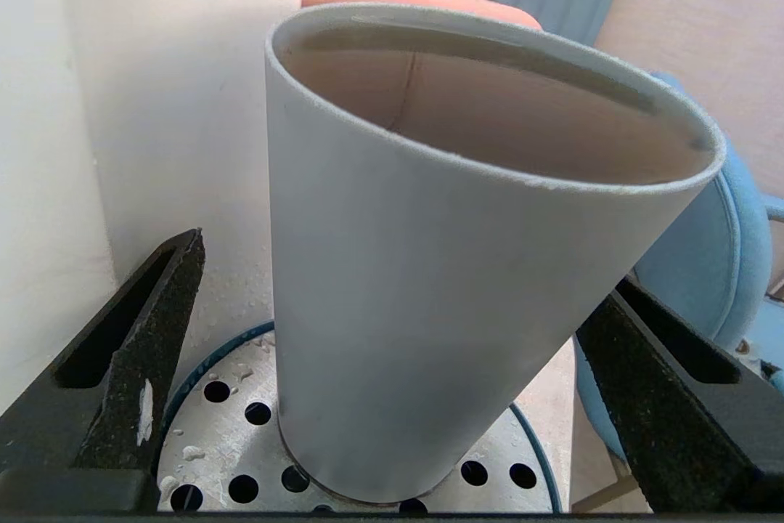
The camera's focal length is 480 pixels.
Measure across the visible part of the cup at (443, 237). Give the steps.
Real span ≈ 6.6 cm
Edge pixels: (266, 79), (562, 343)
Apparent span = √((562 - 266)² + (343 - 79)²) = 397 px
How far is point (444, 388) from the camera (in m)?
0.086
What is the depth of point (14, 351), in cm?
9.5
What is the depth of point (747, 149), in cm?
89.8
